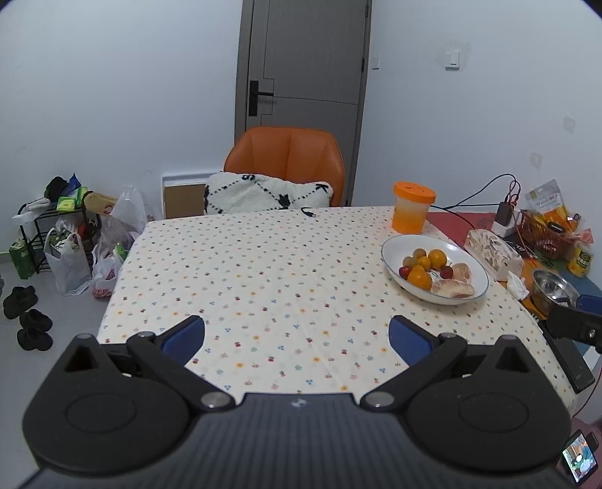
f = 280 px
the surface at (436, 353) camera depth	81 millimetres
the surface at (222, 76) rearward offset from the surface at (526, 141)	725 millimetres
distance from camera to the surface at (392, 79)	1389 millimetres
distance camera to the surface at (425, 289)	401 millimetres
